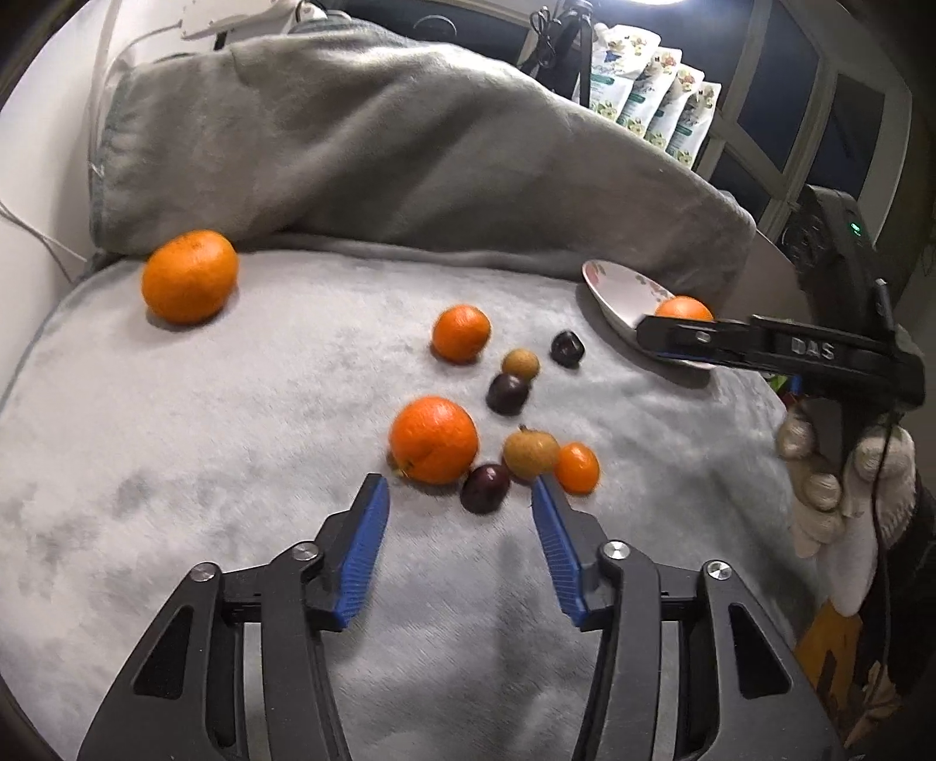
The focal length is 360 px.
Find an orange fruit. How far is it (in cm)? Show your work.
Position in the image: (433, 437)
Endpoints: (393, 421), (473, 460)
Size in pixels = sqrt((473 - 393)^2 + (460 - 421)^2) = 89 px
Physical size ≈ 3.8 cm
Distance from the camera = focal length * physical size / size in pixels = 360 * 3.8 / 89 = 15.4 cm
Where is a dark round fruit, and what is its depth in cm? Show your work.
Position in the image: (485, 487)
Endpoints: (471, 512), (499, 463)
Size in pixels = sqrt((499 - 471)^2 + (512 - 463)^2) = 56 px
Physical size ≈ 2.6 cm
Distance from the camera = focal length * physical size / size in pixels = 360 * 2.6 / 56 = 16.7 cm
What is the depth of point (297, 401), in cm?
17.6
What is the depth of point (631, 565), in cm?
6.9
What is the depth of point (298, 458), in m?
0.15
